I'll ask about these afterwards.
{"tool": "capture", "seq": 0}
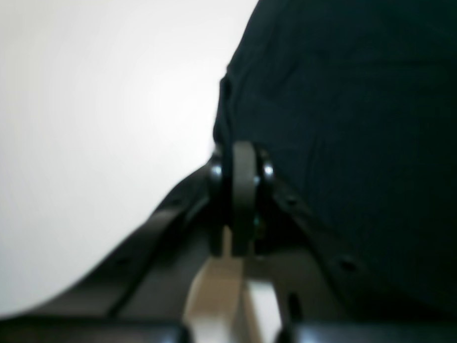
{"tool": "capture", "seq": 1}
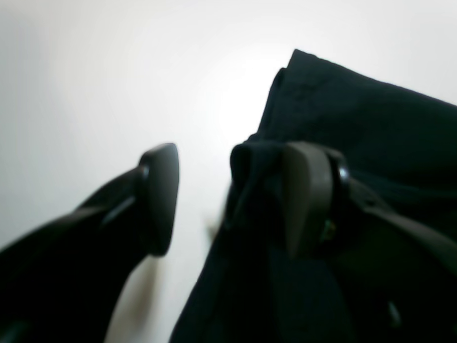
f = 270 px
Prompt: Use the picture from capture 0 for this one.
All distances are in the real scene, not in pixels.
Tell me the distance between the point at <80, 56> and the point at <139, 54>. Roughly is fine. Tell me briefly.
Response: Close to 0.04 m.

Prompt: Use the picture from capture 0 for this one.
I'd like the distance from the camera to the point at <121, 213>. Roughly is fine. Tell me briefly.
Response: Around 0.14 m.

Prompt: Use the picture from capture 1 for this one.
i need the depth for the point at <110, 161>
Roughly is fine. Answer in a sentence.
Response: The camera is 0.19 m from the point at <110, 161>.

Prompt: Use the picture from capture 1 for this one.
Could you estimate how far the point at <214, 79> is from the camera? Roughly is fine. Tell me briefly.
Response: Close to 0.21 m.

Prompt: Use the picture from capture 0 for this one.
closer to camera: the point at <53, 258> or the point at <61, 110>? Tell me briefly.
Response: the point at <53, 258>

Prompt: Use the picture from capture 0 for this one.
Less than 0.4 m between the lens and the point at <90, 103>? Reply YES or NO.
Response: YES

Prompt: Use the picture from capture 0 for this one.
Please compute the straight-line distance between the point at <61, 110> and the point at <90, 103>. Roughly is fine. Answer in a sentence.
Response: My estimate is 0.02 m.

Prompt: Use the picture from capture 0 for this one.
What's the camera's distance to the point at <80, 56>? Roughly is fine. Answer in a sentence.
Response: It's 0.20 m away.

